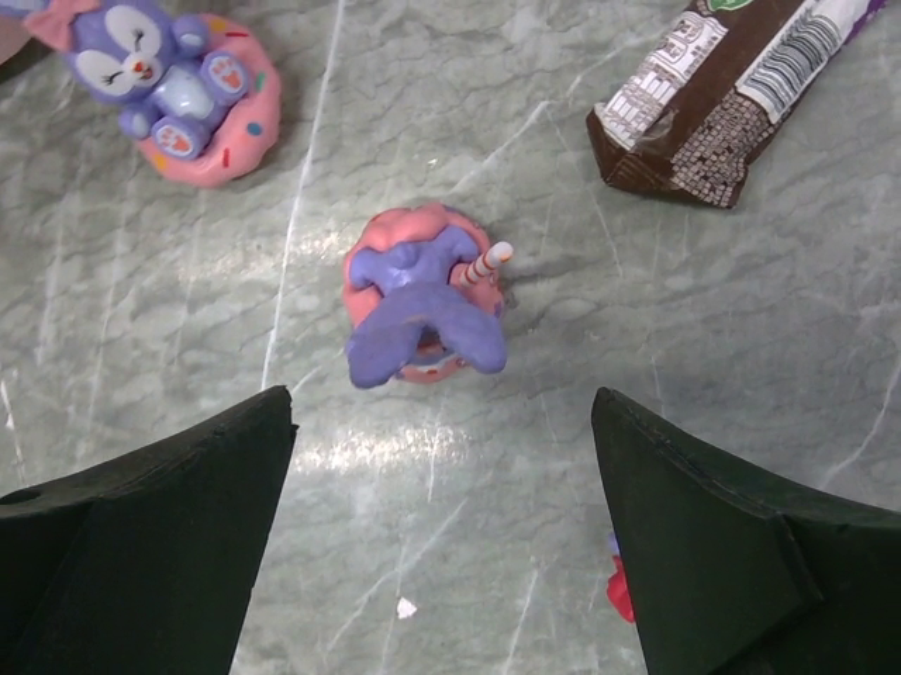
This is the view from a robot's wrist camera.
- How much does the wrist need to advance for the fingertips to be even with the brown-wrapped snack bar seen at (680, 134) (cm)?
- 8.1 cm
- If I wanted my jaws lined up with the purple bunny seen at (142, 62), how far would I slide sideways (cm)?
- Left 10.0 cm
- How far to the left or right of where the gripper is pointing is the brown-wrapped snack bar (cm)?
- Right 7.5 cm
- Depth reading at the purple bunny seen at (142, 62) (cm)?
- 18.0 cm
